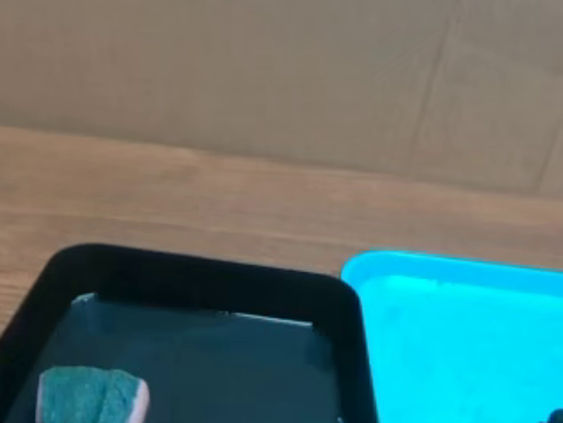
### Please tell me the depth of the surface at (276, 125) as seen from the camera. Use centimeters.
Roughly 60.3 cm.

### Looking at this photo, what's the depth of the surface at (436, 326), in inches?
Roughly 15.8 in.

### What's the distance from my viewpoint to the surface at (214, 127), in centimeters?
Roughly 60.3 cm.

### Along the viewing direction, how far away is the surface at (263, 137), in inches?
Roughly 24.0 in.

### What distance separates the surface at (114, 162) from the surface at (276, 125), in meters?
Roughly 0.168 m.

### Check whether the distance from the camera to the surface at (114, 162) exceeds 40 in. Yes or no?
No.

